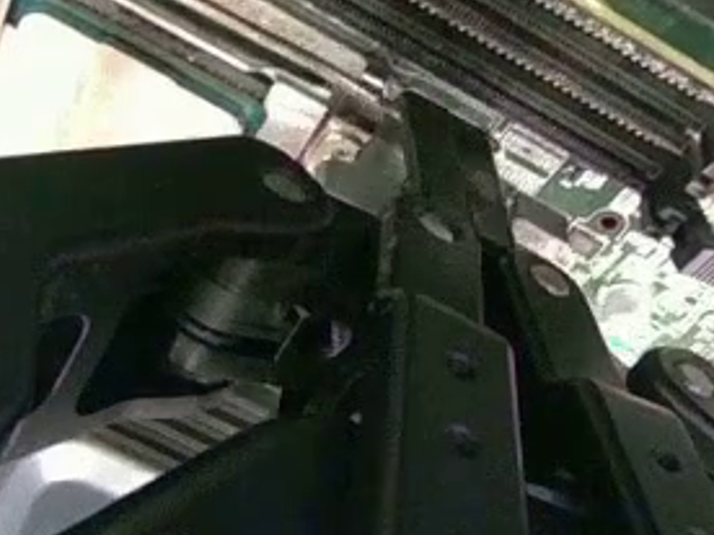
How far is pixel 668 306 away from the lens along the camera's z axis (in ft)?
0.602

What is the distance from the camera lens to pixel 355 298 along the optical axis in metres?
0.118

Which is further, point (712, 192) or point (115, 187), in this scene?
point (712, 192)

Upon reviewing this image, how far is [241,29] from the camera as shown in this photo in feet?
0.518

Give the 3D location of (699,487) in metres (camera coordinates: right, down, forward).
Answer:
(0.030, 0.019, 0.091)

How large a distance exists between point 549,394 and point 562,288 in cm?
2.6

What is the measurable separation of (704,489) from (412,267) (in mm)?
38

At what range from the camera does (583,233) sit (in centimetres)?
17.5

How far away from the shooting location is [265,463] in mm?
81

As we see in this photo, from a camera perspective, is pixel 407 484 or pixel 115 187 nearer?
pixel 407 484

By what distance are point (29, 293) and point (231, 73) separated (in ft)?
0.290

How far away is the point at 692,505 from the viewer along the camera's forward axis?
88 mm

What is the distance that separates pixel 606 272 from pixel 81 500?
13.5cm

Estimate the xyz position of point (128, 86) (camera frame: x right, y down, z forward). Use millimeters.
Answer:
(-37, -29, 162)

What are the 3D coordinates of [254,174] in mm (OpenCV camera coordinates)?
(-11, -10, 114)

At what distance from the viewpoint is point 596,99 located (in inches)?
5.97

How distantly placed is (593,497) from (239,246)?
0.139 ft

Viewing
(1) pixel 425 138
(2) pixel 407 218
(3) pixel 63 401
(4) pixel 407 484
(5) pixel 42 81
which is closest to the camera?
(4) pixel 407 484

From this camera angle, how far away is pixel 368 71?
159 mm

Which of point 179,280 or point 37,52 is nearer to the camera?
point 179,280

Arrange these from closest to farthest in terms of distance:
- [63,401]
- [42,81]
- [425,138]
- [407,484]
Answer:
[407,484] → [63,401] → [425,138] → [42,81]

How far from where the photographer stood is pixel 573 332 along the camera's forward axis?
0.118 m
